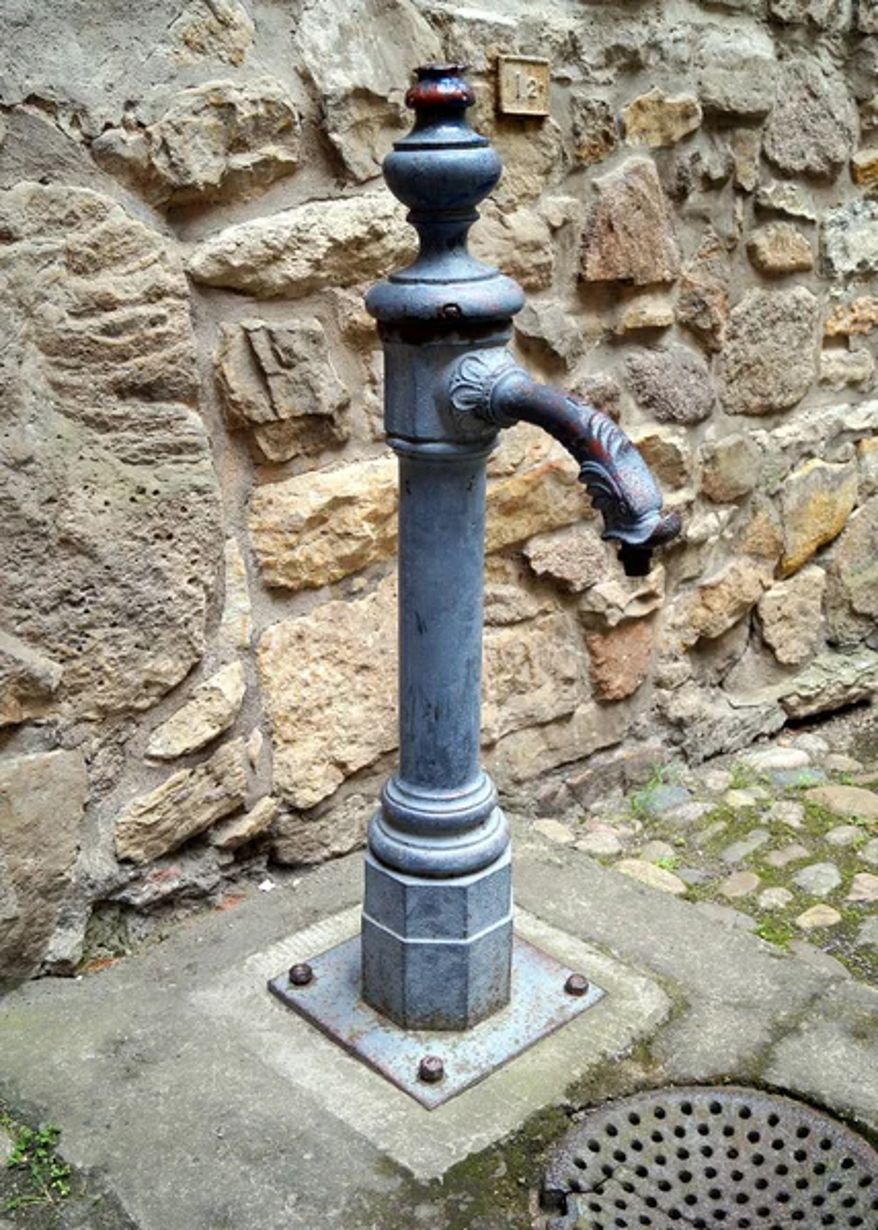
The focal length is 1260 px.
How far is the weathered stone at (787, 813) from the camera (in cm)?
247.5
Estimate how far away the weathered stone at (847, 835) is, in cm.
238.1
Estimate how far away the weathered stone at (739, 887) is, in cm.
223.2
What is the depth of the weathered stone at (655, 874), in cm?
223.6
